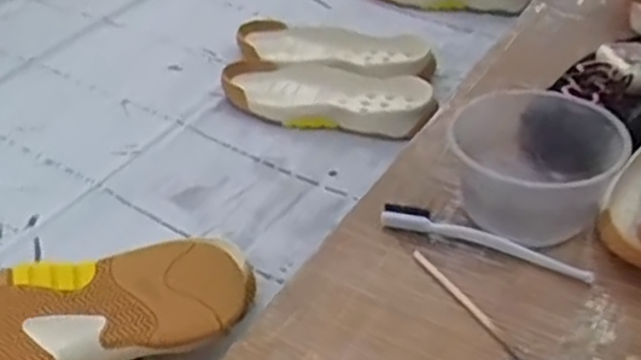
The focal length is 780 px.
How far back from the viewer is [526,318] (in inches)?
21.85

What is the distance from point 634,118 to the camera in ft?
2.258

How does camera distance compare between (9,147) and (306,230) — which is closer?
(306,230)

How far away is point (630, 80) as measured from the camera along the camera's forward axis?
71.7 centimetres

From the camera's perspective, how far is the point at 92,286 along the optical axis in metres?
0.554

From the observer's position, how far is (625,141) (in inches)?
24.08

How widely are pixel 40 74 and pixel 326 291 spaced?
21.09 inches

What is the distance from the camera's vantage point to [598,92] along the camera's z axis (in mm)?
707

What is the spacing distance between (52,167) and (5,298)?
0.840ft

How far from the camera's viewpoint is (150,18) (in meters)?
1.083

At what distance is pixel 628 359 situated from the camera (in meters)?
0.527

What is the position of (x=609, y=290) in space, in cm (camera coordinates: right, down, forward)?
(21.6, 8.3, 58.1)

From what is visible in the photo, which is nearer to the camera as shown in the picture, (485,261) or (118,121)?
(485,261)

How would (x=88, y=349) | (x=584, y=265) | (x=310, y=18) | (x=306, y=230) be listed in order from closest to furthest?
(x=88, y=349), (x=584, y=265), (x=306, y=230), (x=310, y=18)

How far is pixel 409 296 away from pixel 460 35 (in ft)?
1.750

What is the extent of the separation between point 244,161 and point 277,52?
21.8 centimetres

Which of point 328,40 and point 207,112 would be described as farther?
point 328,40

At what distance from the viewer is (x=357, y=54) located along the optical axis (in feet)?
3.117

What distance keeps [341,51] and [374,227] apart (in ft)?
1.209

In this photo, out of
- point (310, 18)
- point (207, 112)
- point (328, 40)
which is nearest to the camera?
point (207, 112)

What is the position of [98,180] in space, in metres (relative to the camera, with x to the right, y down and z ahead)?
(-0.215, 0.001, 0.764)

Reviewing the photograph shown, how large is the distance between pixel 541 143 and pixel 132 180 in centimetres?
38.6

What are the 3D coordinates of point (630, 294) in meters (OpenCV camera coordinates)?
(0.232, 0.085, 0.580)
